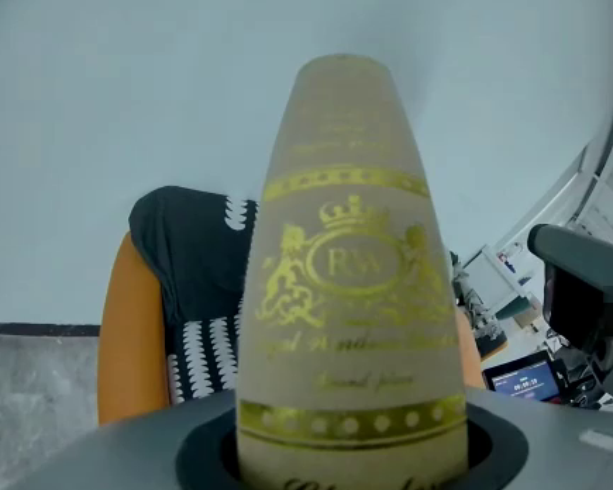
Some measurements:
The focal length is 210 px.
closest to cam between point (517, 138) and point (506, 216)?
Point (517, 138).

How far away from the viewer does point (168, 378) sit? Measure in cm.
About 39 cm.

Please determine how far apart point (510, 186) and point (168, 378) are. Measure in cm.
Around 162 cm, point to point.

